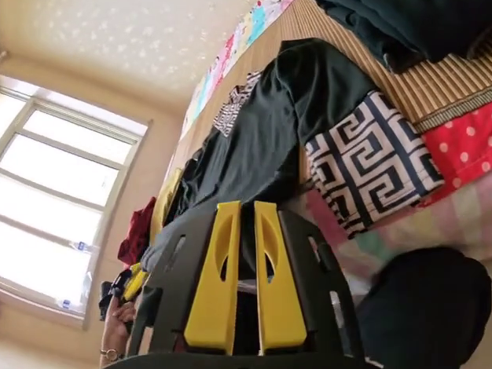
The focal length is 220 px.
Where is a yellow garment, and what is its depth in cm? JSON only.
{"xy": [165, 201], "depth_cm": 93.2}
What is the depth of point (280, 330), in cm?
6.1
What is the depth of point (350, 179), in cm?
23.0
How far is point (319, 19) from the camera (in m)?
0.42
